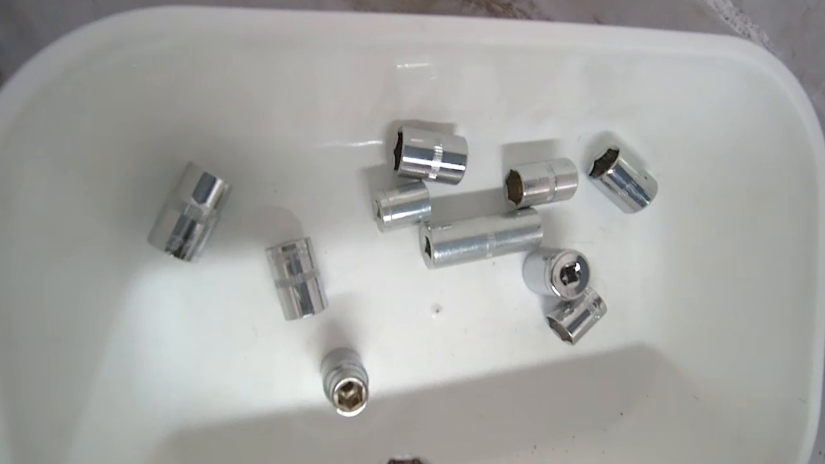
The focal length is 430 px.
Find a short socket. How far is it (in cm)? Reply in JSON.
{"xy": [428, 152], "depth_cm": 15.2}
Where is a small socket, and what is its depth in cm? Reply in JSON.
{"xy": [537, 181], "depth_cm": 16.7}
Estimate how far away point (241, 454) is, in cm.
15.9
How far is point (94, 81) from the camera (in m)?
0.087
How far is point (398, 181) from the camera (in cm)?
16.3
